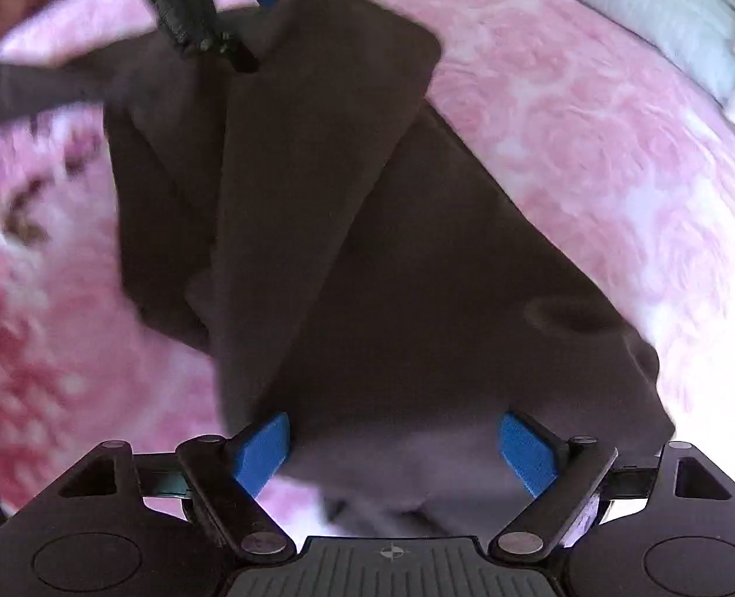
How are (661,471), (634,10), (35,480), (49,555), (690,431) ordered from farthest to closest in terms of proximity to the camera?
(634,10) → (690,431) → (35,480) → (661,471) → (49,555)

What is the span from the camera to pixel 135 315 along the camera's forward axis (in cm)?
25.9

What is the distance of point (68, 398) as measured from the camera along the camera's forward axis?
0.774 ft

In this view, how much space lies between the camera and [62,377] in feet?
0.786

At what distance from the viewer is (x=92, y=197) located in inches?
11.26

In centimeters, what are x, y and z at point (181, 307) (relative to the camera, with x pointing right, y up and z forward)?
(-11.1, -0.5, 24.6)

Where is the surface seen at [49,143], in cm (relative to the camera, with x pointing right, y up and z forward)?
(-28.7, 14.2, 30.1)

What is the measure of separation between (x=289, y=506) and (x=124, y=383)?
129mm

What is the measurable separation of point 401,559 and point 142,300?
0.826 ft

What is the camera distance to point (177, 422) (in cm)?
24.2

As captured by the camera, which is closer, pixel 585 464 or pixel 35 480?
pixel 585 464

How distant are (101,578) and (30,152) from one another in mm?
413

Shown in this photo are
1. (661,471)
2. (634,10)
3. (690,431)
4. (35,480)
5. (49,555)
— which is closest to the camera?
(49,555)

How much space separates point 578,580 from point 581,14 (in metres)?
0.688

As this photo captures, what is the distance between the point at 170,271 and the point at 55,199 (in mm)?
154

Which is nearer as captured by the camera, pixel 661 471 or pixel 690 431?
pixel 661 471

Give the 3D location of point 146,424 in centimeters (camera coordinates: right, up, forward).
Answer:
(-13.7, -7.6, 23.8)

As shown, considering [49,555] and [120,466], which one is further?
[120,466]

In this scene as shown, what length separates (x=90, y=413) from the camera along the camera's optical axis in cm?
23.5

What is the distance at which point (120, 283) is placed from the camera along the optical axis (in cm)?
26.4

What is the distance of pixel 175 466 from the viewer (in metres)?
0.085

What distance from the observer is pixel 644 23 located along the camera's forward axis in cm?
44.5

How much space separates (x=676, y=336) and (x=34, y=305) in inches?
21.39
